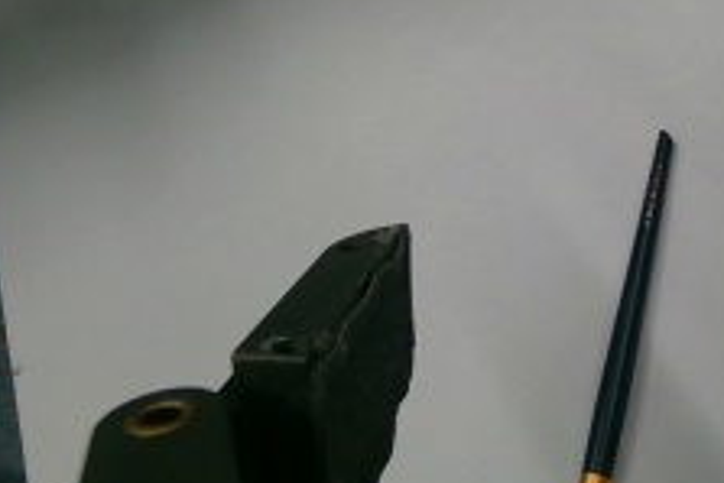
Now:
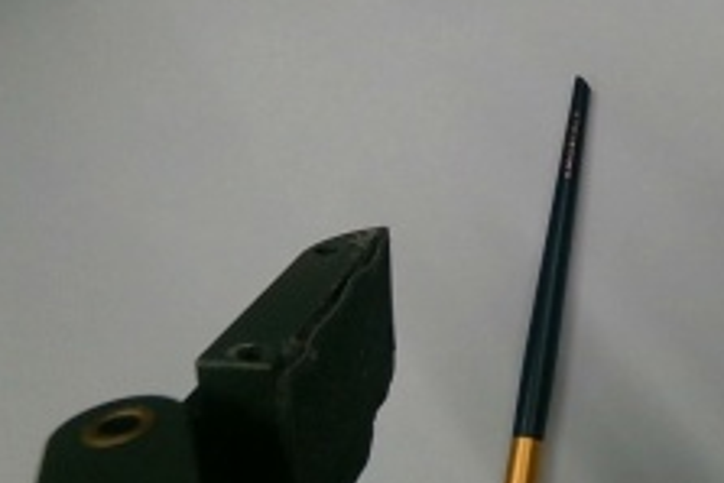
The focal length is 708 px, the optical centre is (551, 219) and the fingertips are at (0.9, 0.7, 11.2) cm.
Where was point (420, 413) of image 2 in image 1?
[502, 444]
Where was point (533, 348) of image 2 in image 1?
[606, 387]
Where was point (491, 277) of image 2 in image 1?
[571, 316]
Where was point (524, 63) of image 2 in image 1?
[612, 116]
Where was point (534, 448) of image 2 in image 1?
out of view
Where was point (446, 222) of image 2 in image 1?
[532, 263]
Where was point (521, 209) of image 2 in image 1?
[602, 254]
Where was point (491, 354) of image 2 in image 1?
[567, 390]
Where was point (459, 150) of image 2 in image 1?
[547, 196]
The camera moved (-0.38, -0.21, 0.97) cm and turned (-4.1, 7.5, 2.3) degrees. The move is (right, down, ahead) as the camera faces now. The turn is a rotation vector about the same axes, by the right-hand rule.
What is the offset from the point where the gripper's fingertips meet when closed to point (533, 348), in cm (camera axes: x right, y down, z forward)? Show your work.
Match in image 1: (606, 387)
Lens distortion: small
Without the rotation = (606, 387) rotated by (4.1, -7.5, -2.3) degrees = (519, 333)
Parallax in y = 333 - 348 = -15 px
Pixels from centre = 333 - 219 = 114 px
Depth = (focal length · move down - pixels from centre · move ahead) / parallax = (708 · (-0.21) - 114 · 0.97) / (-15) = (-148.68 - 110.58) / (-15) = -259.26 / (-15) = 17.3 cm
Right of the camera = (x - centre x) · depth / focal length = (533 - 551) · 17.3 / 708 = -0.4 cm
Down from the camera = (y - centre y) · depth / focal length = (348 - 219) · 17.3 / 708 = 3.2 cm
Offset = (right, down, depth) - fingertips = (-0.4, 3.2, 17.3) - (0.9, 0.7, 11.2) = (-1.3, 2.5, 6.1) cm
If I closed now, would that point be between the fingertips? no
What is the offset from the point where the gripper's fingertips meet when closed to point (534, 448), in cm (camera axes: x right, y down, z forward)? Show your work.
Match in image 1: out of view, so can't triangulate
Depth by eye ≈ 16.2 cm
Right of the camera = (x - centre x) · depth / focal length = (534 - 551) · 16.2 / 708 = -0.4 cm
Down from the camera = (y - centre y) · depth / focal length = (448 - 219) · 16.2 / 708 = 5.2 cm
Offset = (right, down, depth) - fingertips = (-0.4, 5.2, 16.2) - (0.9, 0.7, 11.2) = (-1.3, 4.5, 5.0) cm
If I closed now, would that point be between the fingertips? no
